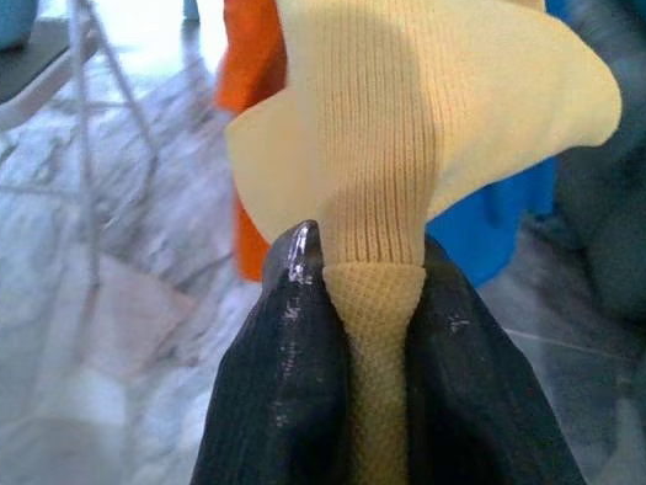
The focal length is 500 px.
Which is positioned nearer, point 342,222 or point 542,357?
point 342,222

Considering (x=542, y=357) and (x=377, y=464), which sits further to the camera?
(x=542, y=357)

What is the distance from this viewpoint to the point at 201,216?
3.822ft

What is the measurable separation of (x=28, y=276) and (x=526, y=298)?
3.353 feet

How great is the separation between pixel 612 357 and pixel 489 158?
1044mm

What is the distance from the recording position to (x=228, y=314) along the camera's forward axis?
0.993 meters

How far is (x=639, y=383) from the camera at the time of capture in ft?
2.922

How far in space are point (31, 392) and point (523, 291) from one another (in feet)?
3.150

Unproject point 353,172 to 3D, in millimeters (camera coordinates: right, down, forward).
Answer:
(4, -10, 71)

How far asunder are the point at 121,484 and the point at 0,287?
1.564ft

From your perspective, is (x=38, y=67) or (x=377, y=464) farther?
(x=38, y=67)

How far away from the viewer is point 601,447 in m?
0.878

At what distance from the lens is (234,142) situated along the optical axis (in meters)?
0.148

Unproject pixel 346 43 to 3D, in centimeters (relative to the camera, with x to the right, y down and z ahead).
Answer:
(0.4, -3.1, 7.8)

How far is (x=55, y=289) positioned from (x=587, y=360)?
1.043 m

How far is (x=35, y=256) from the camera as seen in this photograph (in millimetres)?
1051

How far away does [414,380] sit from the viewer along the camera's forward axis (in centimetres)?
6.4

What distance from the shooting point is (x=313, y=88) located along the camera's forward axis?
0.259 feet

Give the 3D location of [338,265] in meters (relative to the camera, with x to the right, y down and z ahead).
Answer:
(0.002, 0.003, 0.068)

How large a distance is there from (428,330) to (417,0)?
0.057 metres

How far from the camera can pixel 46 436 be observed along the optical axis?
2.742 ft
